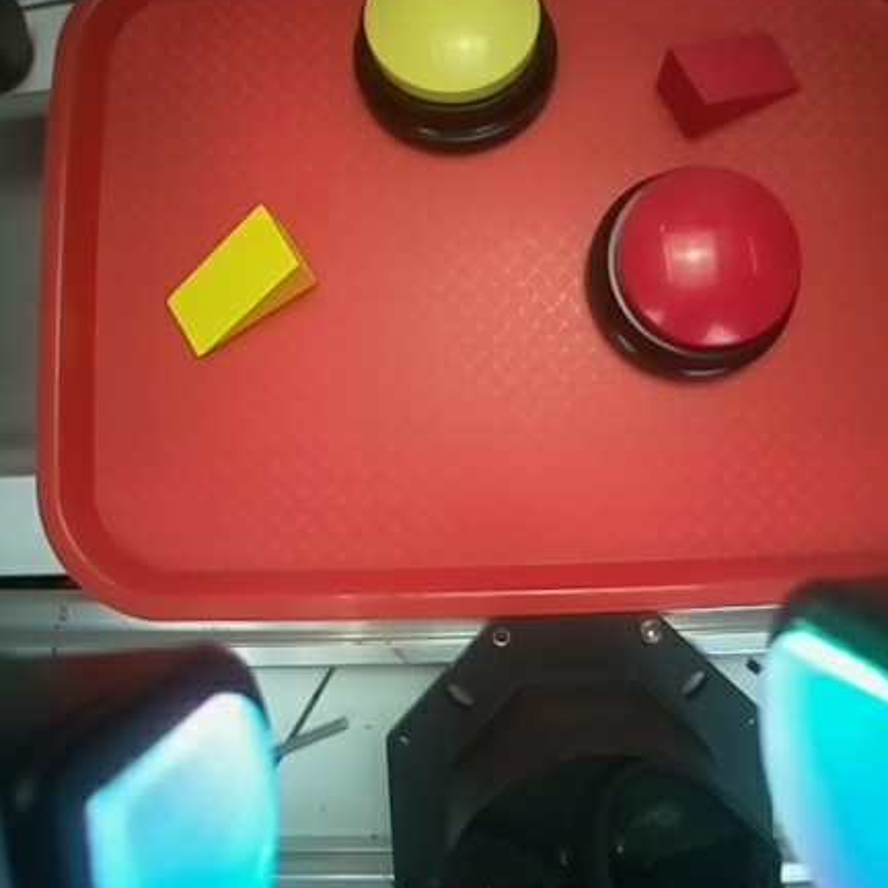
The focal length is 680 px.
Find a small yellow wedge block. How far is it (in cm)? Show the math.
Position in the image: (241, 280)
Edges: (212, 251), (258, 319)
Span in pixels = √((258 − 212)² + (319 − 251)²) = 82 px
Real span ≈ 3.3 cm
Depth = focal length × real span ÷ span in pixels = 680 × 3.3 ÷ 82 = 27.4 cm
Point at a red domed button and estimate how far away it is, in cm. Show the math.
Position in the image: (699, 266)
Edges: (609, 263), (800, 263)
Span in pixels = 800 − 609 = 191 px
Real span ≈ 7.4 cm
Depth = focal length × real span ÷ span in pixels = 680 × 7.4 ÷ 191 = 26.3 cm
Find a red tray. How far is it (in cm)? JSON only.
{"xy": [519, 519], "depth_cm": 28.4}
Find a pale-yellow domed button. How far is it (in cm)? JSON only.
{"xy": [453, 33], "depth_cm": 26.1}
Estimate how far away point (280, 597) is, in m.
0.265
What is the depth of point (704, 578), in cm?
27.4
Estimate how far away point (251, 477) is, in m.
0.283
